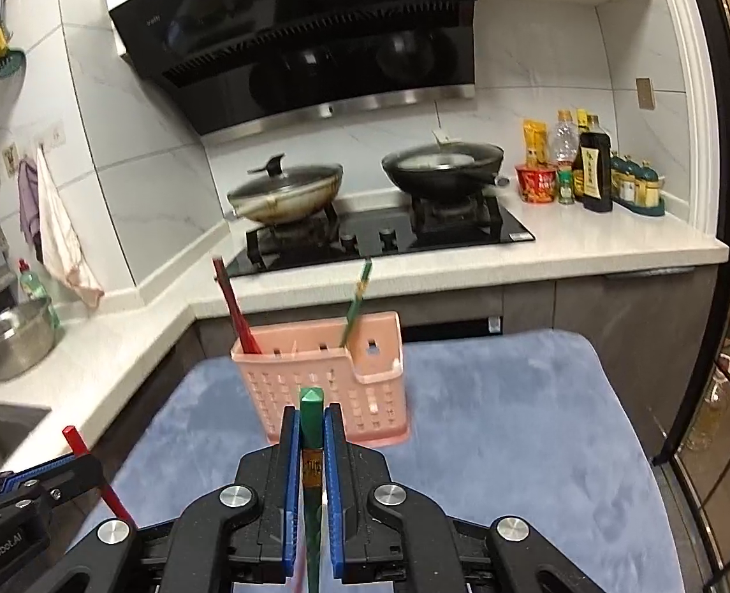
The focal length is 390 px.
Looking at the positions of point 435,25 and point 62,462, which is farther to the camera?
point 435,25

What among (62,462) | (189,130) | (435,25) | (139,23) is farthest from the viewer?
(189,130)

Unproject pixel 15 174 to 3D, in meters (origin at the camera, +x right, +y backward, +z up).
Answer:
(-0.906, -0.704, 0.353)

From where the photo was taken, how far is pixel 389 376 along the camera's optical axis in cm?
41.6

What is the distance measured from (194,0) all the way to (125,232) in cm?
61.3

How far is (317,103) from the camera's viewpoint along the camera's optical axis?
3.614 feet

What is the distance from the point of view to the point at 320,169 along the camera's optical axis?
1.014 metres

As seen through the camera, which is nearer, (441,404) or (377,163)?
(441,404)

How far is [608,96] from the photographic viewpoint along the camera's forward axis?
105.7cm

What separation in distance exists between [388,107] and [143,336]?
3.204ft

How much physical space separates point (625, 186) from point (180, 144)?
1382 millimetres

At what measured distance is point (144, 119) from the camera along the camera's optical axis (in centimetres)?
89.9

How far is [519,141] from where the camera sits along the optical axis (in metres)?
1.173

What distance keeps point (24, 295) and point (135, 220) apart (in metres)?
0.445

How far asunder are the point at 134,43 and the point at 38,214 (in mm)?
516

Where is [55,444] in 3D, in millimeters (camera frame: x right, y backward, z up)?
(-454, -421, -217)

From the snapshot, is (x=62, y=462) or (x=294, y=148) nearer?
(x=62, y=462)

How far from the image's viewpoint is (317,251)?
0.965 metres

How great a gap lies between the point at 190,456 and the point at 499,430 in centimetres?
41.3

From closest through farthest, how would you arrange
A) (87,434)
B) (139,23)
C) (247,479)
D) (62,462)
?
(247,479), (62,462), (87,434), (139,23)

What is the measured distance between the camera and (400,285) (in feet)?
2.554

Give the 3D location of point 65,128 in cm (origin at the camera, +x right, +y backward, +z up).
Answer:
(-67.1, -66.0, 41.0)

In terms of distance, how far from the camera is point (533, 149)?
113.9cm
